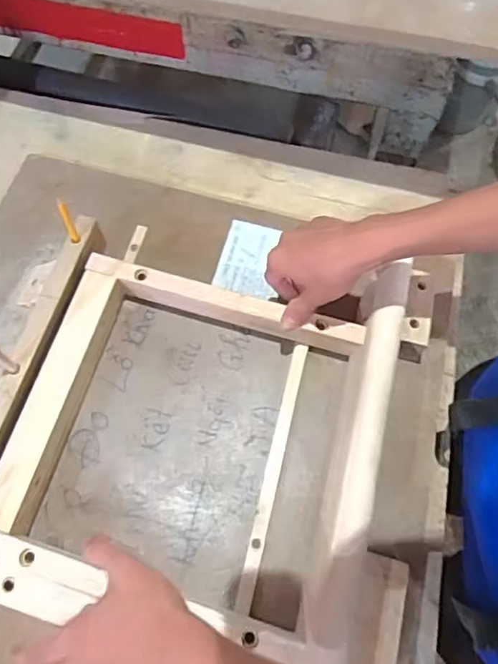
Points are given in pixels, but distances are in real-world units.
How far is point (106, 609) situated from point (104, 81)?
67.0 centimetres

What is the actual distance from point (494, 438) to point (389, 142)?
1.630ft

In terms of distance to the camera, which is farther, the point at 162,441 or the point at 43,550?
the point at 162,441

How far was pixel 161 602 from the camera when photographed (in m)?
0.44

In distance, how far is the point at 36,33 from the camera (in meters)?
0.76

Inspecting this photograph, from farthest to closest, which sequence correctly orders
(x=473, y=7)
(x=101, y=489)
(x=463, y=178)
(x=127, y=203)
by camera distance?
1. (x=463, y=178)
2. (x=127, y=203)
3. (x=101, y=489)
4. (x=473, y=7)

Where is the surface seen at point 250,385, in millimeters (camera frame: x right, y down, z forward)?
(1, 53, 619)

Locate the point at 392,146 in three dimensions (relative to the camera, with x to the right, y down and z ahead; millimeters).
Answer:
(209, -273, 815)

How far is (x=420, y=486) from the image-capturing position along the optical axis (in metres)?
0.60

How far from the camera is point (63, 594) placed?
1.626 ft

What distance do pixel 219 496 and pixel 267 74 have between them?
526 millimetres

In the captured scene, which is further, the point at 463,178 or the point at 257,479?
the point at 463,178

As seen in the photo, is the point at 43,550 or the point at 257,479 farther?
the point at 257,479

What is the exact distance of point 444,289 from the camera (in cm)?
66.0

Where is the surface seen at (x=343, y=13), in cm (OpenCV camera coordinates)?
(8.7, -29.3, 49.2)

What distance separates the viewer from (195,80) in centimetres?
76.4

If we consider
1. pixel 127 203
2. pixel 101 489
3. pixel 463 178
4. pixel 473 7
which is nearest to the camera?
pixel 473 7

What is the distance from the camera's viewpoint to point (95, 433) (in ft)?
1.96

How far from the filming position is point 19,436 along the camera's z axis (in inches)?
21.14

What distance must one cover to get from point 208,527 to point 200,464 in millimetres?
57

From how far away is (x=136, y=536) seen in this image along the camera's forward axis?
56.7 cm

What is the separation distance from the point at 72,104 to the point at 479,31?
53.1 centimetres

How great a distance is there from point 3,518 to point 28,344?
0.15m
